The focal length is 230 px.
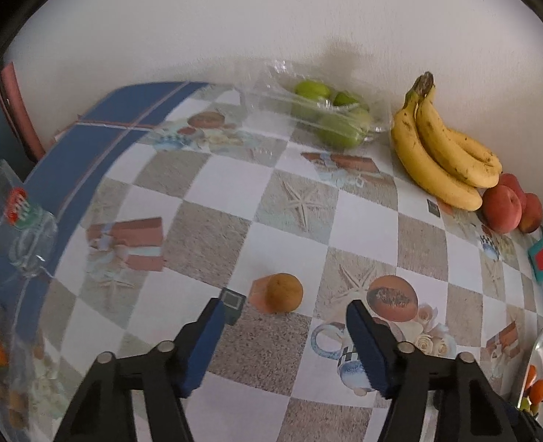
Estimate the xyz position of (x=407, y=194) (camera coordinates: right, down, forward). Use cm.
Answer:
(15.4, -3.4, 22.4)

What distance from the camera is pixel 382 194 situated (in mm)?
218

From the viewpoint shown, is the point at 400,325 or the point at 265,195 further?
the point at 265,195

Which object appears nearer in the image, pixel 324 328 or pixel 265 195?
pixel 324 328

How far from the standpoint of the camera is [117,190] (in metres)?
0.20

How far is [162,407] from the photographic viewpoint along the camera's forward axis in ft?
0.13

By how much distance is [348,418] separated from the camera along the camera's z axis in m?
0.11

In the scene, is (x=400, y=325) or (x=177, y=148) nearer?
(x=400, y=325)

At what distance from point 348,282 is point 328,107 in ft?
0.56

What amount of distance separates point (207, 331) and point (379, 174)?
0.24m

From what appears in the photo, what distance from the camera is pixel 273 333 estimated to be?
0.14 m

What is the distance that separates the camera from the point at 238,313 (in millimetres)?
151

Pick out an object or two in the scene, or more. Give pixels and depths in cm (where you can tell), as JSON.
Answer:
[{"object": "glass mug", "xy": [21, 237]}, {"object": "clear plastic bag", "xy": [316, 104]}, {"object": "wall", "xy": [243, 31]}, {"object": "small brown fruit", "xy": [284, 293], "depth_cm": 13.9}]

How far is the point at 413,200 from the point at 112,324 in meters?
0.32

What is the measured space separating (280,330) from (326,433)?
89mm

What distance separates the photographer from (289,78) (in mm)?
290

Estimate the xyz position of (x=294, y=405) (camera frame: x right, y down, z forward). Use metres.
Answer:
(0.014, 0.125, 0.116)

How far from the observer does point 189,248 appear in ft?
0.57
